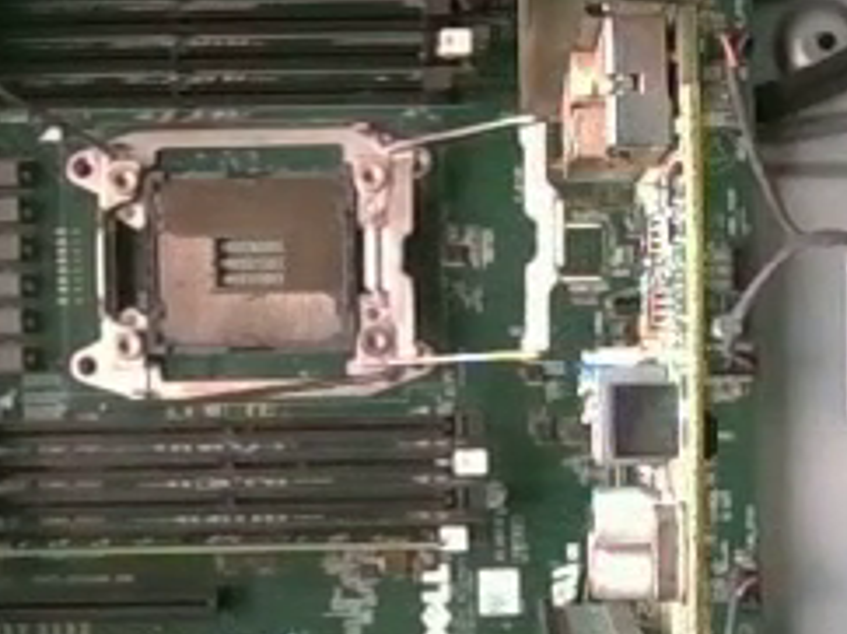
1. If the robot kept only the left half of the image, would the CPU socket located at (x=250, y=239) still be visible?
Yes
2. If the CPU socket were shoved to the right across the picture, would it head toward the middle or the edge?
The middle
